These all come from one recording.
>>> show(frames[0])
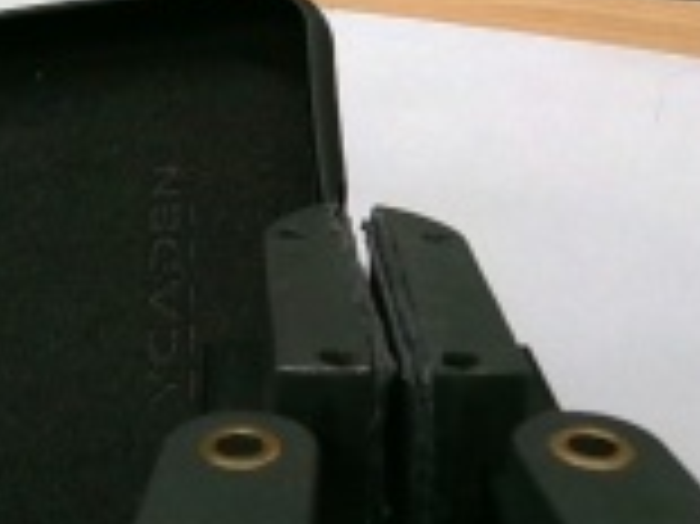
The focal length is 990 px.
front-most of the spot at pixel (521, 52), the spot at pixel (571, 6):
the spot at pixel (521, 52)
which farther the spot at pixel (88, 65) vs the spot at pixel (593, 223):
the spot at pixel (593, 223)
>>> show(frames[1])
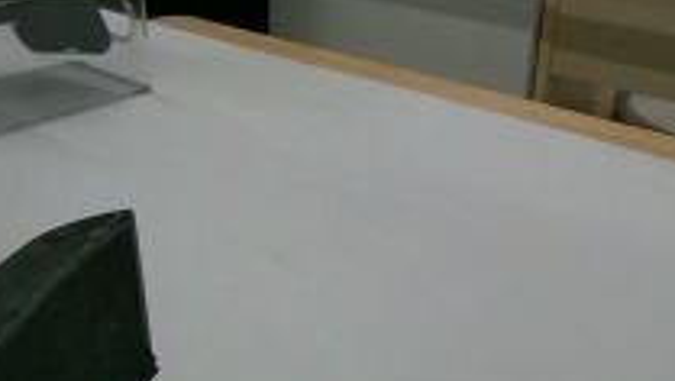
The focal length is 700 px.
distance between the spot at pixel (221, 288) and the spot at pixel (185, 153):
13.7 cm
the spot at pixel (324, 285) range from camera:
28.3 cm
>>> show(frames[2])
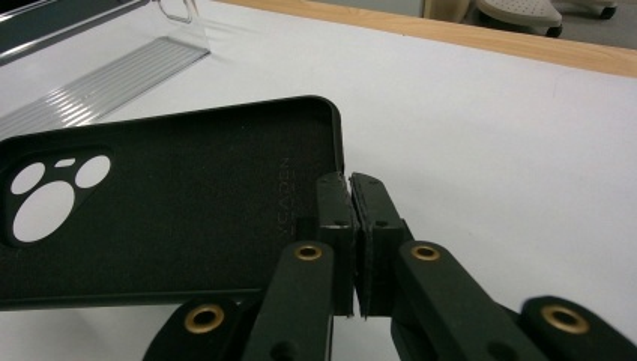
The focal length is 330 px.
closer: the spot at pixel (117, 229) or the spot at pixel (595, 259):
the spot at pixel (117, 229)
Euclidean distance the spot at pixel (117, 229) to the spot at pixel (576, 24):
206.5 cm
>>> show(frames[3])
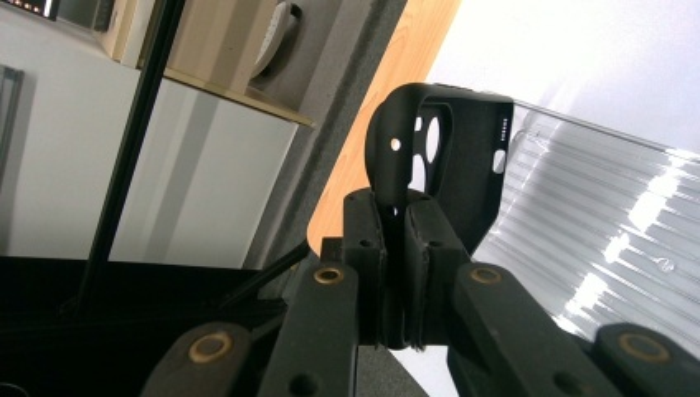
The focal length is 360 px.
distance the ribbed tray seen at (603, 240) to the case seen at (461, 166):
15.1 cm
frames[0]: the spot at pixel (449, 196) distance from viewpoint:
30.8 cm
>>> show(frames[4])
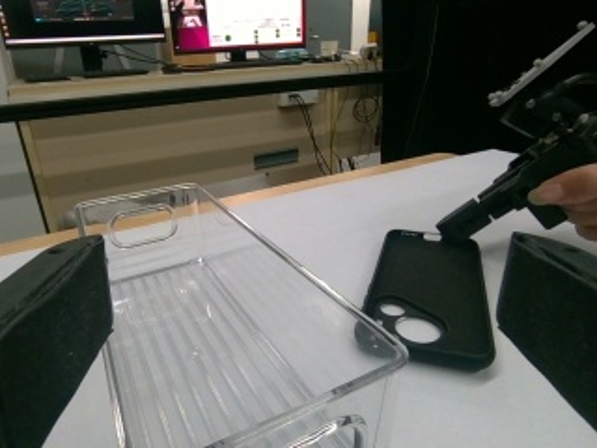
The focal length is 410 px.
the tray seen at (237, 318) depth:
28.7 cm
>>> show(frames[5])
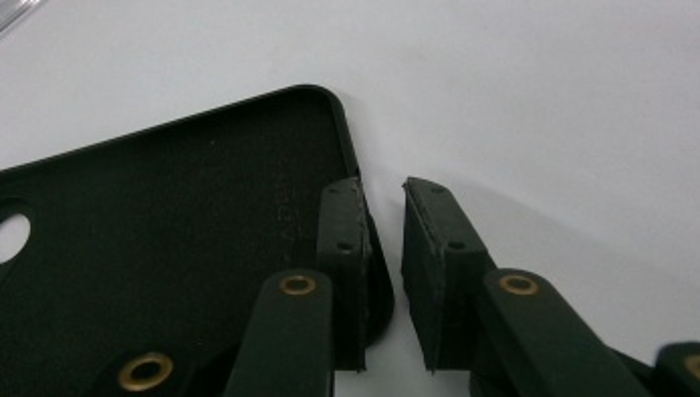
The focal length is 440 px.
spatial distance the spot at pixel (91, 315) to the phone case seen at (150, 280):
1.7 cm
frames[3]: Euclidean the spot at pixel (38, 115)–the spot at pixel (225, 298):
79.2 cm
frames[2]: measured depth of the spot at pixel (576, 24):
153.6 cm
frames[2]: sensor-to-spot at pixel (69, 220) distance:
11.3 cm
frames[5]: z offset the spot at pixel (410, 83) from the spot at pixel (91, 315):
3.0 cm
